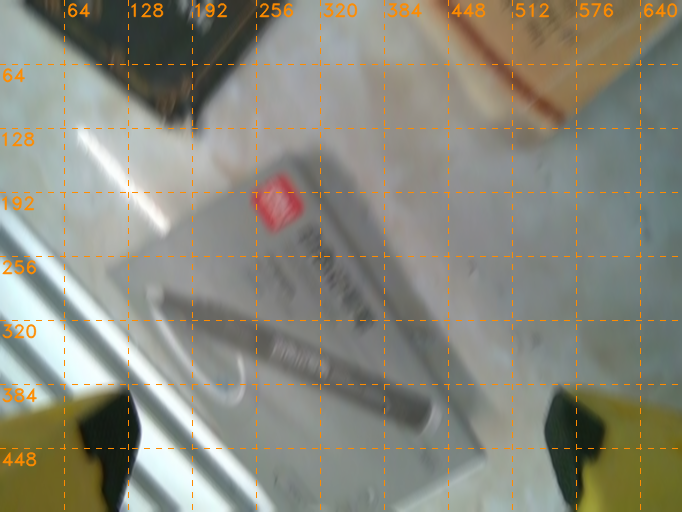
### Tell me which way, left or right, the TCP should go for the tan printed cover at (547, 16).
Right.

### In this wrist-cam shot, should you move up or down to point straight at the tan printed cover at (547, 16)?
Up.

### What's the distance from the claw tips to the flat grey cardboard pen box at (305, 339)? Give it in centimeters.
Approximately 8.2 cm.

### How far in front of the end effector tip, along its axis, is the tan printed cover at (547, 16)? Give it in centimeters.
Approximately 12.2 cm.

